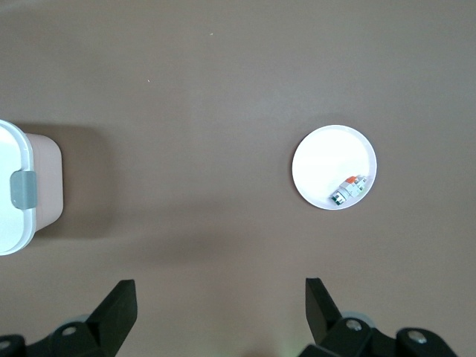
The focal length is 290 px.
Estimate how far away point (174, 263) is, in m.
0.66
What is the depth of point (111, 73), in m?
0.62
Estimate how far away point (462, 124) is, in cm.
63.0
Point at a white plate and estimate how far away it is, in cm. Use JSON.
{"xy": [335, 152], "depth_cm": 63.1}
